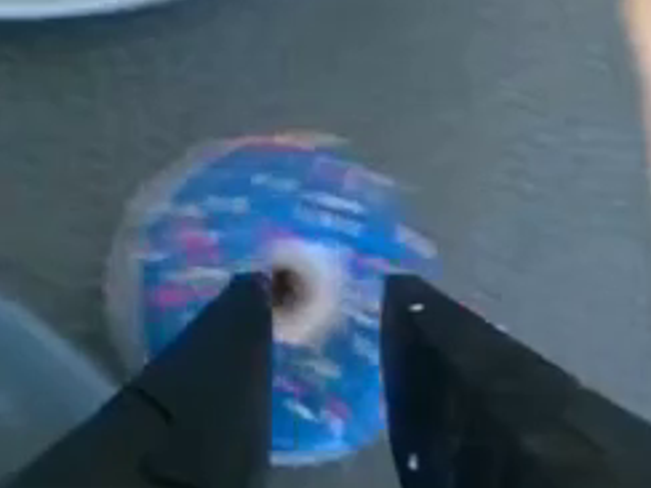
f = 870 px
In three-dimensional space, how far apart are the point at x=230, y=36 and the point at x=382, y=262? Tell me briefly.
Around 0.047m.
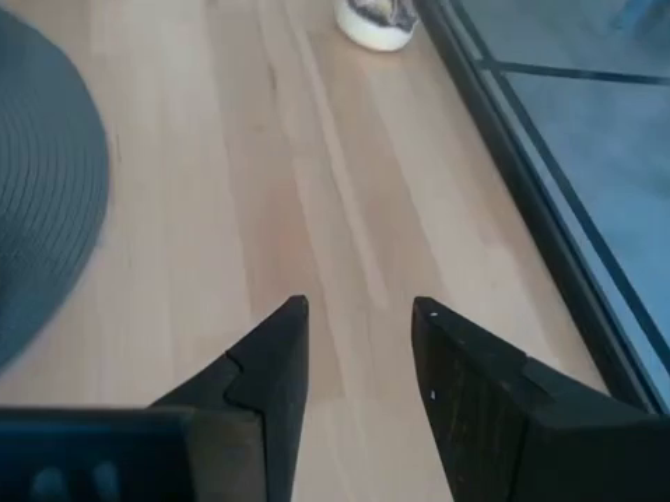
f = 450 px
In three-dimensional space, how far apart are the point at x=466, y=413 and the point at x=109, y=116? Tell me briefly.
Around 0.322m.
